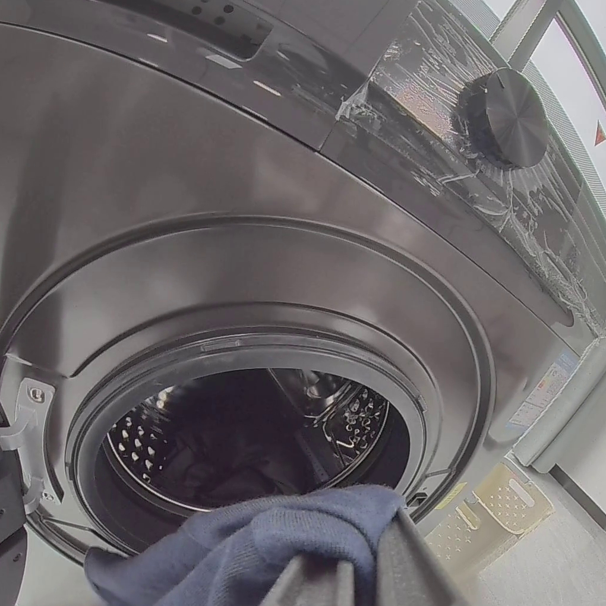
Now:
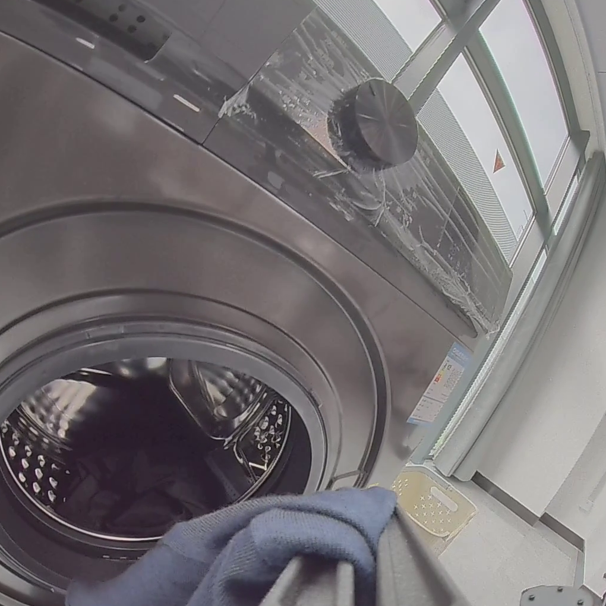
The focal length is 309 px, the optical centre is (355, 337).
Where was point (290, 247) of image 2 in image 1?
[409, 256]
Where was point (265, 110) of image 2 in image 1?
[387, 110]
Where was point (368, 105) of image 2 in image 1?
[497, 100]
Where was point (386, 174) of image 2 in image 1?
[514, 176]
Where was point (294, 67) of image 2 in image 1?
[414, 58]
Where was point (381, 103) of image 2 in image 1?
[511, 97]
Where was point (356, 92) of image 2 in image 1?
[484, 85]
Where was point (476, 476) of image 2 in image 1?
[555, 469]
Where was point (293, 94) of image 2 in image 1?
[415, 89]
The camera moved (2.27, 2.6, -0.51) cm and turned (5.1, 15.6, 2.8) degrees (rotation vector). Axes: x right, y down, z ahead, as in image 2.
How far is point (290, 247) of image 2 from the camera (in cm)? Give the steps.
Same point in image 1: (409, 256)
Lens distortion: small
With the camera's turn undone = (409, 256) rotated by (-5.1, -15.6, -2.8) degrees = (321, 285)
Parallax in y = 285 - 247 = 38 px
Pixels from centre = 285 - 337 = -52 px
Depth = (focal length · move down - pixels from centre · move ahead) / parallax = (309 · 2.6 - (-52) · (-0.51)) / 38 = (803.4 - 26.52) / 38 = 776.88 / 38 = 20.4 cm
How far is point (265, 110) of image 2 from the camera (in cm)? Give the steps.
Same point in image 1: (387, 110)
Lens distortion: too large to triangulate
Depth by eye ≈ 14.4 cm
